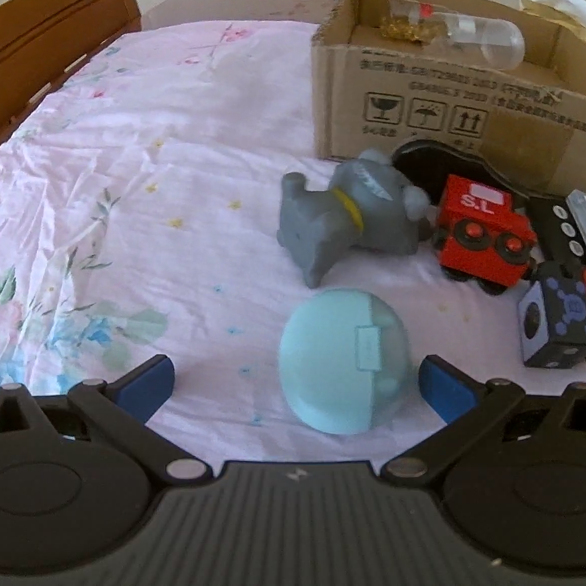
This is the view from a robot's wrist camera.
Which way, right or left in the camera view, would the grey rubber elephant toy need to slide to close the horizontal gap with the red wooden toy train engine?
right
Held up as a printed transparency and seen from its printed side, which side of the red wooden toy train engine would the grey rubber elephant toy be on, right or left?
left
